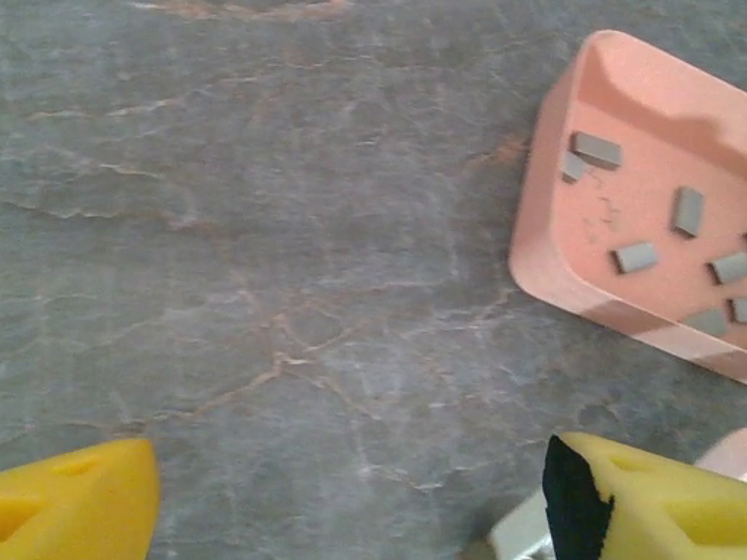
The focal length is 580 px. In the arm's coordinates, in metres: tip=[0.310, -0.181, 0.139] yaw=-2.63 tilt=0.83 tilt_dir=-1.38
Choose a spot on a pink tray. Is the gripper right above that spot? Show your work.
Pink tray: at (689, 129)
Where the gripper would land: (242, 458)
Error right in the image ≈ 0.223 m
Error up in the image ≈ 0.160 m
Image right, in the arm's axes = (cos(yaw), sin(yaw)) = (cos(-2.63), sin(-2.63)) = (-0.872, -0.490)
Image up, in the arm's axes = (-sin(yaw), cos(yaw)) = (0.490, -0.872)
Move = error right * image right + error up * image up = 0.223 * (-0.872, -0.490) + 0.160 * (0.490, -0.872) = (-0.116, -0.249) m
New position = tip + move = (0.310, -0.181) + (-0.116, -0.249) = (0.194, -0.430) m
Distance to move = sqrt((-0.116)^2 + (-0.249)^2) = 0.275 m
Lined up (within 0.02 m)? 0.275 >= 0.02, so no
